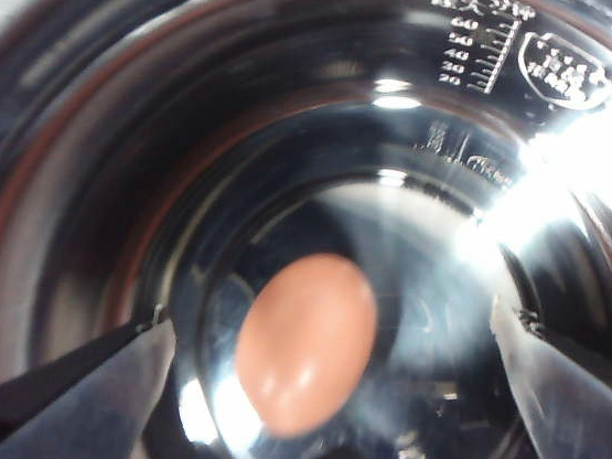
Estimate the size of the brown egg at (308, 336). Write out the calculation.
Real size ≈ 5.5 cm
Opposite edges: (265, 424), (346, 260)
Size in pixels = √((346 − 265)² + (424 − 260)²) = 183 px
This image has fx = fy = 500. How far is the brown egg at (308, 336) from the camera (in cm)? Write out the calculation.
Distance from the camera = focal length × real size ÷ size in pixels = 500 × 5.5 ÷ 183 = 15.0 cm
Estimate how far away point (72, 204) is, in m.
0.153
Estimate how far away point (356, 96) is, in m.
0.189
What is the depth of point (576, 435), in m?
0.101
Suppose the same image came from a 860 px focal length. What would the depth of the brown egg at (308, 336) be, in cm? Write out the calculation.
Distance from the camera = focal length × real size ÷ size in pixels = 860 × 5.5 ÷ 183 = 25.8 cm
